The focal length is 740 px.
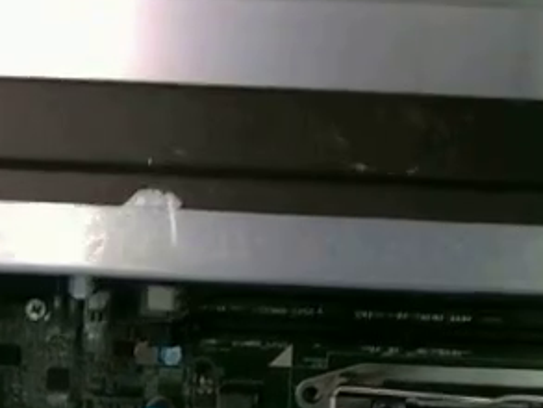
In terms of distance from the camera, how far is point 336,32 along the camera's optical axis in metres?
0.239

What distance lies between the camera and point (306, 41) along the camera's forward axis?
0.240 m

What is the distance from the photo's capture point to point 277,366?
0.223 meters

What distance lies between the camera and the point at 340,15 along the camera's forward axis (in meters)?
0.238

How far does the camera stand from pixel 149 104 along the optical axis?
70 mm

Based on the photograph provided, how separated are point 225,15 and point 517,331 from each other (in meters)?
0.136

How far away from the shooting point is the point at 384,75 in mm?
237

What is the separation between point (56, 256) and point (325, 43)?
7.08 inches

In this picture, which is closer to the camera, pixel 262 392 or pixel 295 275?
pixel 295 275

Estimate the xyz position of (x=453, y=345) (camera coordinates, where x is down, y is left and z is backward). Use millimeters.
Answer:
(42, -54, -216)

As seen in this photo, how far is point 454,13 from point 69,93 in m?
0.189

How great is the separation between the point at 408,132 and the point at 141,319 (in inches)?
6.72

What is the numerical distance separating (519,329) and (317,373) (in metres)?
0.061

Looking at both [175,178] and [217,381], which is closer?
[175,178]

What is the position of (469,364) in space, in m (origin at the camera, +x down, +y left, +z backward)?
(0.047, -0.059, -0.216)

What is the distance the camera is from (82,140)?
71 mm

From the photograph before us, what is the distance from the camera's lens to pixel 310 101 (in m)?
0.068

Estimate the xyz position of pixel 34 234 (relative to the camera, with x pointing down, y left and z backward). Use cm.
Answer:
(0.3, 2.2, -7.3)

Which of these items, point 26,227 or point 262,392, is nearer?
point 26,227

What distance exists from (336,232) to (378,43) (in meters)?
0.179

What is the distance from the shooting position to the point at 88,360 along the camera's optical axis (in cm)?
22.9
